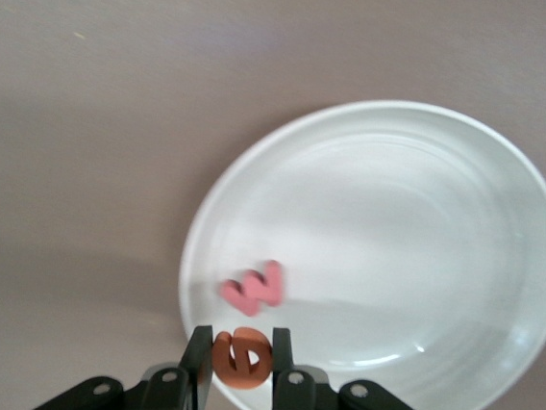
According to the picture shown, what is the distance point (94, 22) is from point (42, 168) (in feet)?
0.264

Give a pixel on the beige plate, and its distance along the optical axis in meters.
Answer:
[459,224], 0.205 meters

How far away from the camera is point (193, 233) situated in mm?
181

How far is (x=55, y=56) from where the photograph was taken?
18.3cm

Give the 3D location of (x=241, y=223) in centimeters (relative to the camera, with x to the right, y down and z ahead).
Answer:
(-1.7, 1.0, 19.8)

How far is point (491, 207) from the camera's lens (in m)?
0.197

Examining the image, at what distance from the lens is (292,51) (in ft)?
0.606

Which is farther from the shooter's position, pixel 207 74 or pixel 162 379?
pixel 207 74

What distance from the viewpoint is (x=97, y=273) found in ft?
0.704

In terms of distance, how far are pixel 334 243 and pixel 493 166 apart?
8.8 centimetres

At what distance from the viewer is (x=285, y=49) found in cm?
18.5

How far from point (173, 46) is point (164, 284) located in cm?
13.0

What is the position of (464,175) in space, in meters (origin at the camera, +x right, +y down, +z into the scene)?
(0.099, -0.015, 0.193)

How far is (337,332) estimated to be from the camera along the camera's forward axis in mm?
223

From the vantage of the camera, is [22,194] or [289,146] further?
[22,194]

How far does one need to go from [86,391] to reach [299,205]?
5.09 inches

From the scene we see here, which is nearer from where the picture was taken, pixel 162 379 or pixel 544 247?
pixel 162 379

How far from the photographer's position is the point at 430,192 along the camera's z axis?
20.0 centimetres
